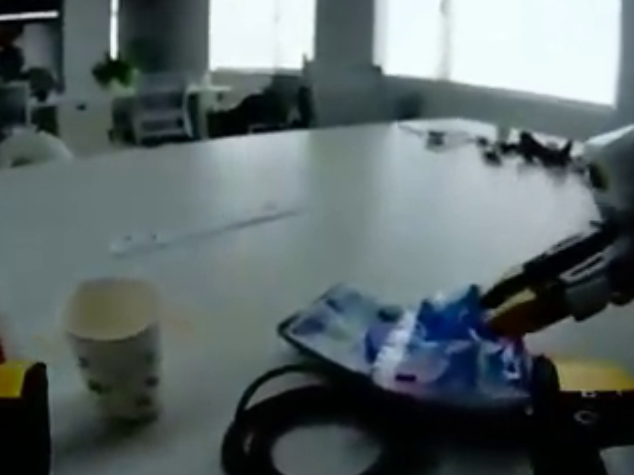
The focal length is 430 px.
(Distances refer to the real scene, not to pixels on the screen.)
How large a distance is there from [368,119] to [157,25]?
4669 mm

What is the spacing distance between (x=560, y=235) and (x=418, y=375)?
0.489m

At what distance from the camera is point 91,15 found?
446.3cm

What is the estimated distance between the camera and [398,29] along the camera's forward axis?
268.8 cm

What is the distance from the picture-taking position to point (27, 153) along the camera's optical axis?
6.188 ft

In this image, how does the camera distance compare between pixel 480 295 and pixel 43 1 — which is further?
pixel 43 1

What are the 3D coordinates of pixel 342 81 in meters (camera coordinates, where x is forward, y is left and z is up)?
(1.657, -0.110, 0.633)

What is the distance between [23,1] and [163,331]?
6.129 meters

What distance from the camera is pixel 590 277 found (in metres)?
0.236

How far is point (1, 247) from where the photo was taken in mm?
448

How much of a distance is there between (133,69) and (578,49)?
3346mm

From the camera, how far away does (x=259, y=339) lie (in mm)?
353

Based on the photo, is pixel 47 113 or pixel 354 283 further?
pixel 47 113

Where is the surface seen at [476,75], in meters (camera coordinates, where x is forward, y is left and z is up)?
(2.389, -1.014, 0.976)

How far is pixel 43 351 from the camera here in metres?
0.293

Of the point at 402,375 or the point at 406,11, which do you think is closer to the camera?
the point at 402,375

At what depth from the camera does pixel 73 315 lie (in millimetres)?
235

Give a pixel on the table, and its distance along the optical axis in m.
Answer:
[259, 219], 0.612 m
